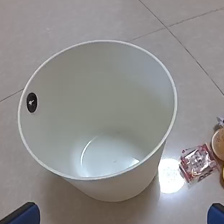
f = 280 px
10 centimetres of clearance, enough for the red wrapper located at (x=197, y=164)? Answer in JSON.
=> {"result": true}
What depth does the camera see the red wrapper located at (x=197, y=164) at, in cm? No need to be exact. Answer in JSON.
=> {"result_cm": 59}
